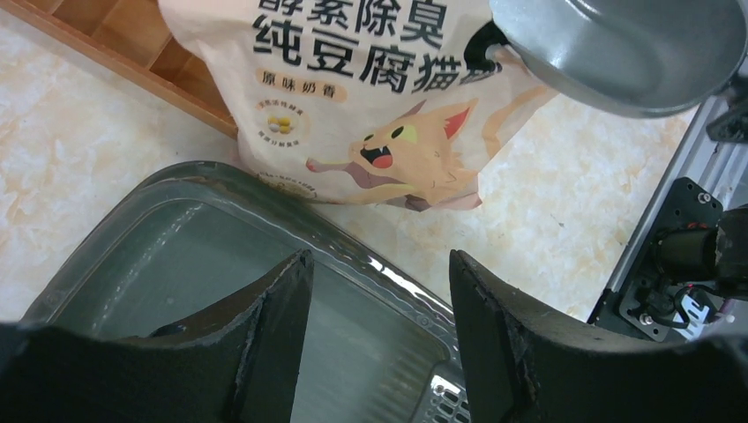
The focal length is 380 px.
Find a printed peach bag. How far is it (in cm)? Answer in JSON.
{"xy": [380, 94], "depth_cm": 23.7}
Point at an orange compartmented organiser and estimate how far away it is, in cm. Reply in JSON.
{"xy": [115, 30], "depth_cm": 36.0}
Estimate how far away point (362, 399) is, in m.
0.367
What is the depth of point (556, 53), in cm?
22.0
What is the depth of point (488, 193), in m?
0.423
